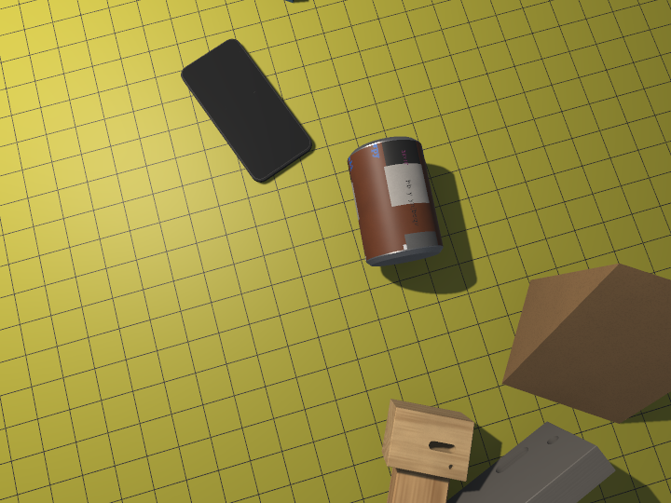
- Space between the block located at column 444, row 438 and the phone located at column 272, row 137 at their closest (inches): 10.1
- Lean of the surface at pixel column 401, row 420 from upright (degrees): 90
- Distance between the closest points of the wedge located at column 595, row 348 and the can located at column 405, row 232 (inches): 4.0
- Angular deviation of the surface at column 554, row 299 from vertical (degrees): 0
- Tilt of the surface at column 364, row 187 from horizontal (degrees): 50
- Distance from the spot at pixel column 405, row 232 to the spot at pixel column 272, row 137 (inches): 7.2
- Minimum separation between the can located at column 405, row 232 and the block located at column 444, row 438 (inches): 5.1
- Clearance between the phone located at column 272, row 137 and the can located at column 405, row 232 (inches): 2.0
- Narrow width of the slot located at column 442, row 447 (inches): 0.3
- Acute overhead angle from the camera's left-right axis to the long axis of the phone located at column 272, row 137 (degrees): 54
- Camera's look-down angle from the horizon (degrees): 82
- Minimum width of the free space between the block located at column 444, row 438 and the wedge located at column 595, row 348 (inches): 2.0
